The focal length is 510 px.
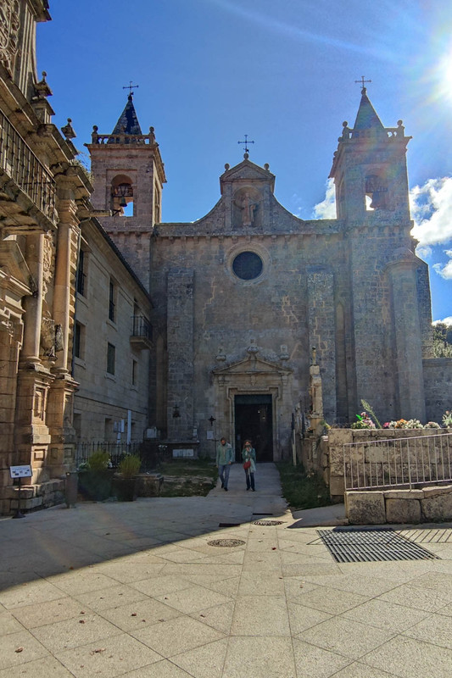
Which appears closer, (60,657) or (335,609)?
(60,657)

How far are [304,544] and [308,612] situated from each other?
8.43ft

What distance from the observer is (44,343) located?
10.5 m

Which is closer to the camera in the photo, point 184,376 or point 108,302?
point 108,302

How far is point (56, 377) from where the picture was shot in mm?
10961

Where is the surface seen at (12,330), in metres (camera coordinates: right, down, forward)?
(-4.02, -0.15, 9.62)

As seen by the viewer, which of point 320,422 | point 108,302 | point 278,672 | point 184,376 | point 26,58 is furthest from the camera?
point 184,376

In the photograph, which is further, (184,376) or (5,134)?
(184,376)

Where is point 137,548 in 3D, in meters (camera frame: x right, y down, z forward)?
(-1.07, 2.54, 6.18)

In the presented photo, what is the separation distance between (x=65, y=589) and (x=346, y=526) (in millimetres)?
4362

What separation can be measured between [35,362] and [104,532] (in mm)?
4125

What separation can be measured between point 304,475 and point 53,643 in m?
11.9

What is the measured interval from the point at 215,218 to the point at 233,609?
2322cm

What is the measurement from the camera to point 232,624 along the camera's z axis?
12.1 feet

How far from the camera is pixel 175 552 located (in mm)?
6004

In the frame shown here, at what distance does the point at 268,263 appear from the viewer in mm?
24969

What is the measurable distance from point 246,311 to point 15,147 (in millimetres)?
16724

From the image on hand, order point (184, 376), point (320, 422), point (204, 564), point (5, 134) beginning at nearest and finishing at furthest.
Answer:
point (204, 564) → point (5, 134) → point (320, 422) → point (184, 376)

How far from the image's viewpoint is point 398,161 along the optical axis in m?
25.6

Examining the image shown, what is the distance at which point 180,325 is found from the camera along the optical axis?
24.1 meters

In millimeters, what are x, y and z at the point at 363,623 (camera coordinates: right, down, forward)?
(975, 2019, 3629)

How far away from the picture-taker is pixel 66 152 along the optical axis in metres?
11.6

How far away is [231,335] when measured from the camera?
24.4m
